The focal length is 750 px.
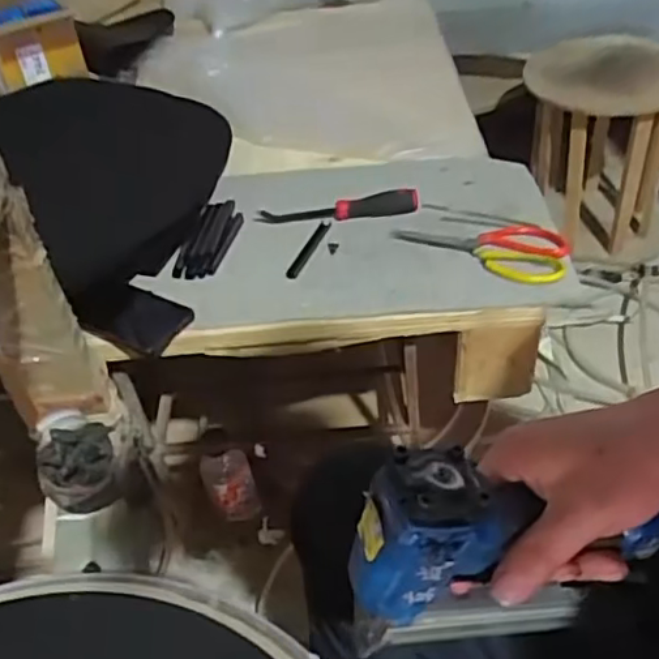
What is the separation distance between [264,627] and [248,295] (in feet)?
1.31

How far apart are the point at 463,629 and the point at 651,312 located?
1.09 m

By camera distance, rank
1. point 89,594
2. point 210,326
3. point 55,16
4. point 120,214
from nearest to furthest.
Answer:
point 89,594, point 210,326, point 55,16, point 120,214

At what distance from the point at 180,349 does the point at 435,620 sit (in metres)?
0.46

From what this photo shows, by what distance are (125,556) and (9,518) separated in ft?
2.10

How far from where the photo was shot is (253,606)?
1.14 m

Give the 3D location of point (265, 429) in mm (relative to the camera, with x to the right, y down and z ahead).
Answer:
(-104, 164, 1231)

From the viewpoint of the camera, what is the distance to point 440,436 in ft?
3.67

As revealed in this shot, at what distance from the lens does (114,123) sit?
122.9cm

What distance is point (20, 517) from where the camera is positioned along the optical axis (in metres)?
1.26

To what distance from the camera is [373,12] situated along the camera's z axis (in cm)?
146.9

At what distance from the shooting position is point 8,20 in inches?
48.64

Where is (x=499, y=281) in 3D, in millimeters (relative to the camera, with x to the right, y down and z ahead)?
(183, -52, 811)

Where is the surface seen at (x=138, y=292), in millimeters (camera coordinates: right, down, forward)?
(-214, -41, 845)

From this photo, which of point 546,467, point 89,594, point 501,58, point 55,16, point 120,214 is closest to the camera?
point 546,467

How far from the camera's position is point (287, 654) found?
483mm

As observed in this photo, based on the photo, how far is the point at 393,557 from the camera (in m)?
0.36

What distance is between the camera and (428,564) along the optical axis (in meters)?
0.36

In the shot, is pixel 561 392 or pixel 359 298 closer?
pixel 359 298

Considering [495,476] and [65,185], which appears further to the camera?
[65,185]

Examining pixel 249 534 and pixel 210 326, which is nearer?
pixel 210 326

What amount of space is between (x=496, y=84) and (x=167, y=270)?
1042mm

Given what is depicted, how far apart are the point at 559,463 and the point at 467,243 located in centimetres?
49.8
